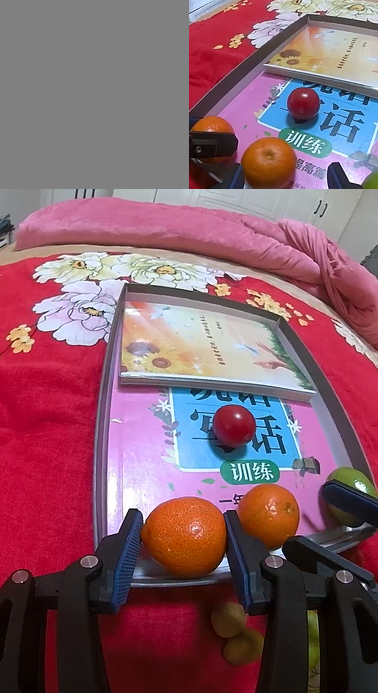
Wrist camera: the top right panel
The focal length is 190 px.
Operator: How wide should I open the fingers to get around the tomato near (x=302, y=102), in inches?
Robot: About 1.3 inches
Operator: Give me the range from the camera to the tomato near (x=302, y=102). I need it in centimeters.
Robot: About 17.2 centimeters
